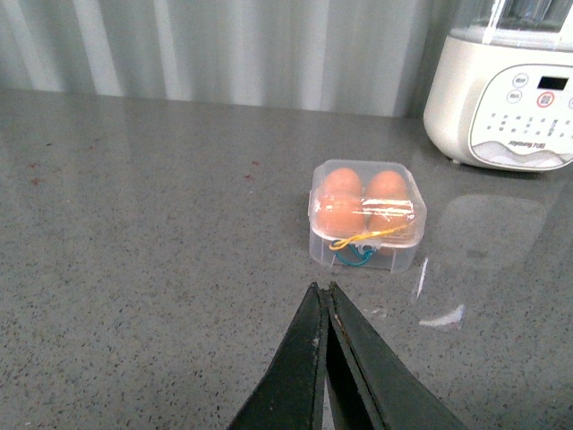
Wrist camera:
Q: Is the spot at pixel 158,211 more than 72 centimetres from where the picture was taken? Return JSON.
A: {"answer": false}
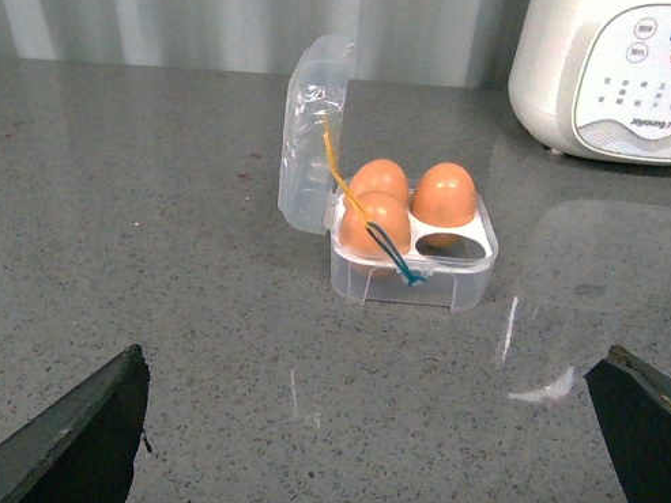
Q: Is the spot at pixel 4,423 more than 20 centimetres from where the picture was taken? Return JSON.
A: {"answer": true}
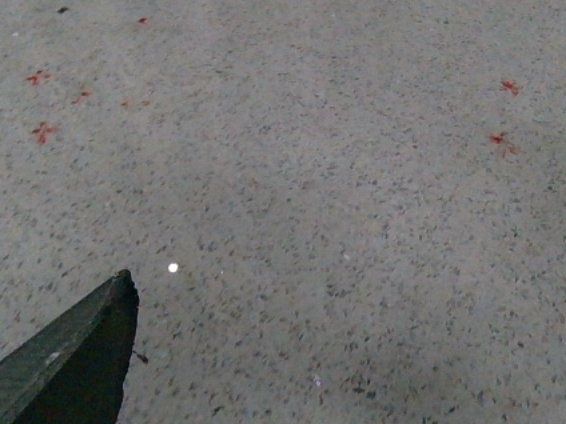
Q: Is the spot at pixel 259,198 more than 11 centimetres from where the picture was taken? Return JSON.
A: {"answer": true}
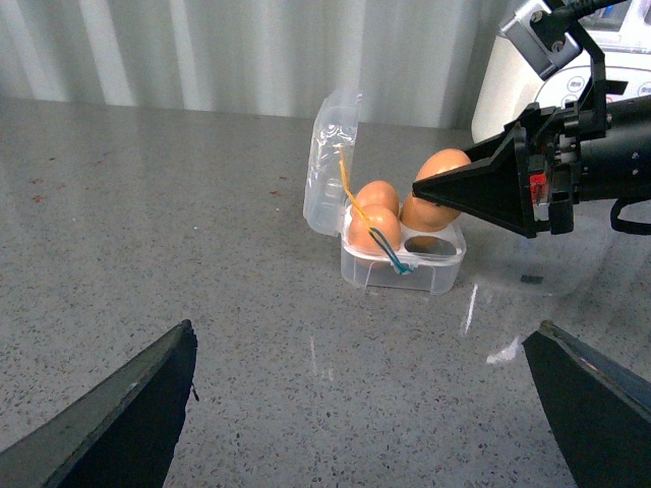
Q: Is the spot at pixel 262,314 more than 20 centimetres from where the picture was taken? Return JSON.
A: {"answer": true}
